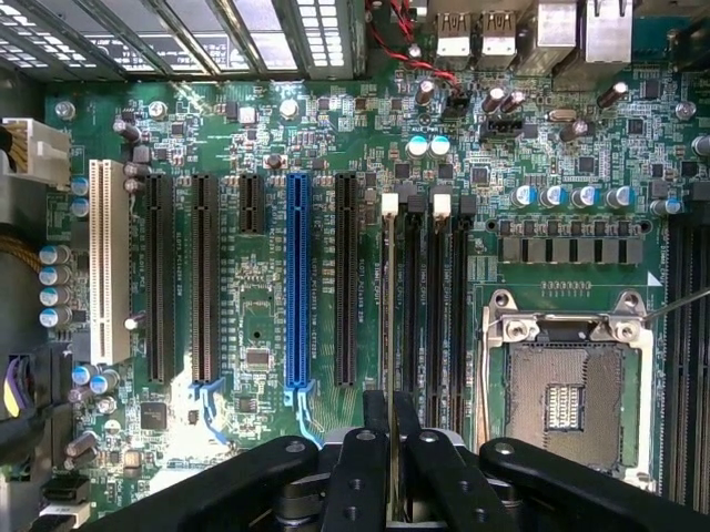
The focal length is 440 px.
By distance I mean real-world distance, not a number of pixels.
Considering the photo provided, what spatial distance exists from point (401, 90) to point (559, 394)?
149 millimetres

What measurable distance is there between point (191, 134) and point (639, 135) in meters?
0.20

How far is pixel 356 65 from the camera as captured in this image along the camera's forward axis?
7.00 inches

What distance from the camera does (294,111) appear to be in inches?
7.48

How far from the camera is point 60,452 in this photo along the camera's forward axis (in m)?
0.19

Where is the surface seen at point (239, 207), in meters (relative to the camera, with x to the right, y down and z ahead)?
(-0.049, -0.027, 0.188)

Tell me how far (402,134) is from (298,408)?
12.6cm

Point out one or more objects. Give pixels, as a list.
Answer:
- thin green ram stick [389, 366]

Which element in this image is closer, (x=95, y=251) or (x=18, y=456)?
(x=18, y=456)

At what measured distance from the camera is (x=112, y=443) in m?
0.20

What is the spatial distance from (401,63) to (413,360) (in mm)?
129

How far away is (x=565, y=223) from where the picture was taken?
0.617ft

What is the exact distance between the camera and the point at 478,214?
18.9cm

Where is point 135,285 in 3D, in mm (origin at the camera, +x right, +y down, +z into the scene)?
(-97, 6, 194)

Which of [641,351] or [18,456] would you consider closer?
[18,456]

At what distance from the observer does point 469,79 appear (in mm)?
187

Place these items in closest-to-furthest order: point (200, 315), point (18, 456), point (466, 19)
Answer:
point (18, 456) < point (466, 19) < point (200, 315)

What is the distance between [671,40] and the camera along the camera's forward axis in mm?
180
